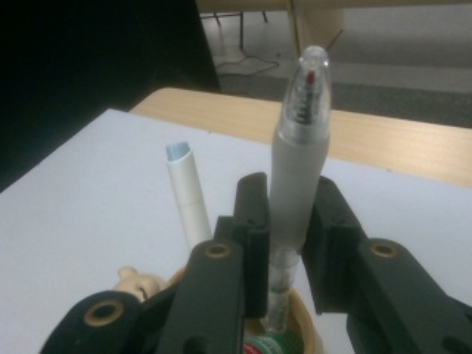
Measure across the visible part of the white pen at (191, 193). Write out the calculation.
True span ≈ 1.2 cm
Edge pixels: (174, 198), (202, 191)
Span in pixels = √((202 - 174)² + (198 - 191)²) = 29 px
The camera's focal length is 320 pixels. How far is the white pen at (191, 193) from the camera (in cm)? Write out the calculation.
Depth = focal length × true span / span in pixels = 320 × 1.2 / 29 = 13.2 cm
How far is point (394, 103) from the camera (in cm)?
138.8
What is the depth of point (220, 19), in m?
2.504
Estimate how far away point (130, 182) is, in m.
0.339
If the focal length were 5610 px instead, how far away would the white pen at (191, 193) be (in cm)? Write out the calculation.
Depth = focal length × true span / span in pixels = 5610 × 1.2 / 29 = 232.1 cm
